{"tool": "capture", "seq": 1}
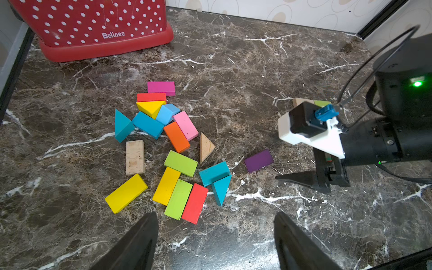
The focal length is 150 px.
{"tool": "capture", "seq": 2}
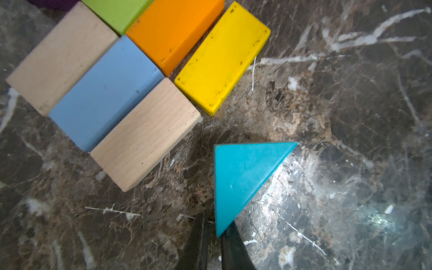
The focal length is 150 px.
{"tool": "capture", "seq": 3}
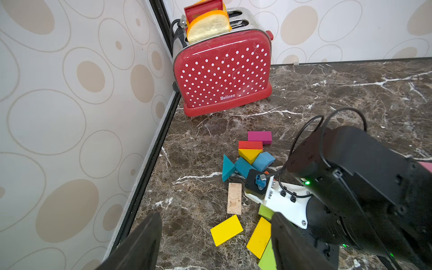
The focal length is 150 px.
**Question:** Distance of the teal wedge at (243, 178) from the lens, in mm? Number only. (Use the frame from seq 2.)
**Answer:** 72

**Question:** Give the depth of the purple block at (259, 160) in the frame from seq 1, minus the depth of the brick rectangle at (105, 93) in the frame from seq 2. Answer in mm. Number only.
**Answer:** 256

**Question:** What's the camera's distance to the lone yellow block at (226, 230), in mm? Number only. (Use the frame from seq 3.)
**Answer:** 298

